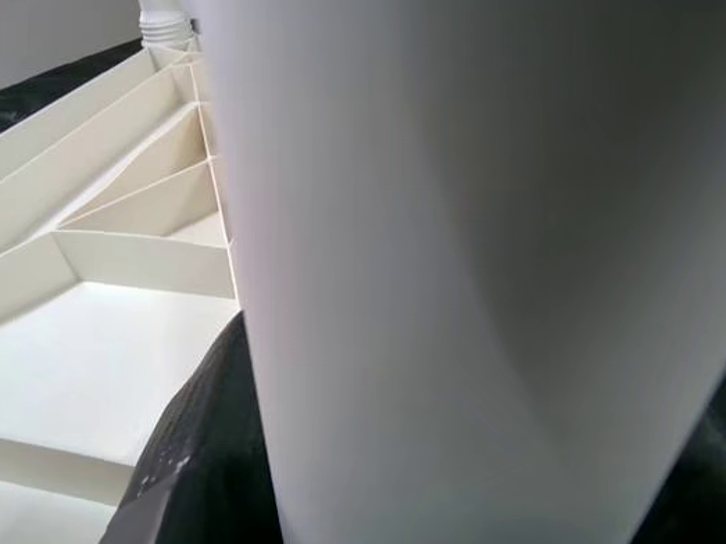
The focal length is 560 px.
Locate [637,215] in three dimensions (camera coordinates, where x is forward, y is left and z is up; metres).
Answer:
(0.048, -0.024, 0.005)

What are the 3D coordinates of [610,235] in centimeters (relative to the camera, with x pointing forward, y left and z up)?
(4.9, -2.2, 0.3)

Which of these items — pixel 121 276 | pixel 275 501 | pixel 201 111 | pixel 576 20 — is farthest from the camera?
pixel 201 111

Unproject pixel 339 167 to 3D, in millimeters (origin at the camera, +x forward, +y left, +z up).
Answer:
(50, 2, 9)

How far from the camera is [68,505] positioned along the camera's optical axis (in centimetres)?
20.6

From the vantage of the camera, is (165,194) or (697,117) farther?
(165,194)

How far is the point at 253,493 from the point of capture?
0.062 metres

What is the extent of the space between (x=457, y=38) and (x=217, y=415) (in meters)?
0.046

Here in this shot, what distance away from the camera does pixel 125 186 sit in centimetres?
37.0

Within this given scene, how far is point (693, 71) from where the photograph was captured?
0.042 m

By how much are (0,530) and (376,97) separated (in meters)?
0.224

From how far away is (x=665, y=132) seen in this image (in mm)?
45

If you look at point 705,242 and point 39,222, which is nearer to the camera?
point 705,242

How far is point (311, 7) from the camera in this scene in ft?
0.147

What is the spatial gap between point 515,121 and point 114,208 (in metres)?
0.334

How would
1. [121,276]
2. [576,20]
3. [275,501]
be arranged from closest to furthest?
[576,20]
[275,501]
[121,276]

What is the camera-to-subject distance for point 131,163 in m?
0.384

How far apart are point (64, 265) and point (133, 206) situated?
0.177ft

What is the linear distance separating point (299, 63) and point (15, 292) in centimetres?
30.7

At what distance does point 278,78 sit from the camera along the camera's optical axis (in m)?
0.049

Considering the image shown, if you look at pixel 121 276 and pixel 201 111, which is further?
pixel 201 111

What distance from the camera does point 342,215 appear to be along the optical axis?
0.052 metres
